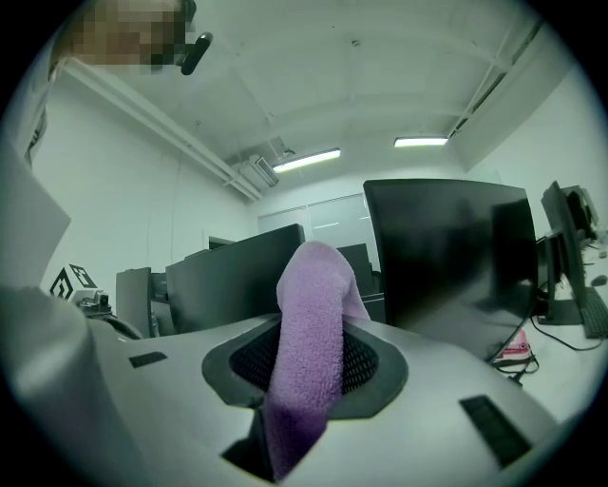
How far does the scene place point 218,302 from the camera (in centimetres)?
22.1

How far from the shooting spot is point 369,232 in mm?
2653

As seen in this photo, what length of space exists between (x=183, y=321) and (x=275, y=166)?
99.65 inches

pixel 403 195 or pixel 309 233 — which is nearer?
pixel 403 195

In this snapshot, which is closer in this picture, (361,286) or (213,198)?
(361,286)

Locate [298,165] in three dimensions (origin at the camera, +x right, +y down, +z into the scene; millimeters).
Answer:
(-98, -1371, 2341)

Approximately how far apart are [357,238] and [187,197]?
2990mm

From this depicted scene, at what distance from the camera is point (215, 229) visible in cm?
222.1

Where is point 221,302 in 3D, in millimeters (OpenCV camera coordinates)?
(-141, 103, 216)

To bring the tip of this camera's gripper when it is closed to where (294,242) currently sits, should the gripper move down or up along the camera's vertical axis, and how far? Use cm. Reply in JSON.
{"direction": "up", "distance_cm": 5.4}

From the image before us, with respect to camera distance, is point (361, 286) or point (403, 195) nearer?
point (403, 195)

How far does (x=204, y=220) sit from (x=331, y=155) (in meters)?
2.36

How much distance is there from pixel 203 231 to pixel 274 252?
2.37 m

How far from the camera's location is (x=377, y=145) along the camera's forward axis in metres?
2.78

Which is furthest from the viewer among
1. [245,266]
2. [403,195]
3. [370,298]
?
[370,298]

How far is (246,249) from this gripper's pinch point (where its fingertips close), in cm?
12.5

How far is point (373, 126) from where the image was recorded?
233.0 cm

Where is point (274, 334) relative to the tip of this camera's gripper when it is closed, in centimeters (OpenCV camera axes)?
(-1.1, 0.1, -3.0)

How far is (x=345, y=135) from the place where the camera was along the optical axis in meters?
2.59

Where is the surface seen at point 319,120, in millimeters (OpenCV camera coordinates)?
(285, -2284, 2188)

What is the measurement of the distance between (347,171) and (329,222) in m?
1.22

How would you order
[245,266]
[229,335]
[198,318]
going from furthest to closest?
[198,318]
[245,266]
[229,335]

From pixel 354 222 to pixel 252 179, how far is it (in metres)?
2.34

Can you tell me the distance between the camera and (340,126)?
7.737ft

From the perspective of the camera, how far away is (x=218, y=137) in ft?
6.75

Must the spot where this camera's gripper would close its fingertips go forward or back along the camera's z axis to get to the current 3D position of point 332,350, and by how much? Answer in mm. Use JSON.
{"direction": "back", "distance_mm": 41}

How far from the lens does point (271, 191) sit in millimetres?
3237
